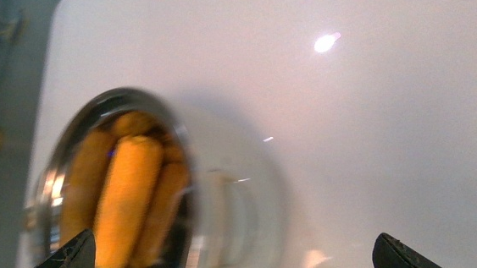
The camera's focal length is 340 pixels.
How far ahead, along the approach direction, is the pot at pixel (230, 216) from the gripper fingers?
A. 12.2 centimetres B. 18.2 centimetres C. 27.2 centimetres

A. 12.2 centimetres

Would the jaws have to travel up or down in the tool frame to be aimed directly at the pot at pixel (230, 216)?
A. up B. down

B. down

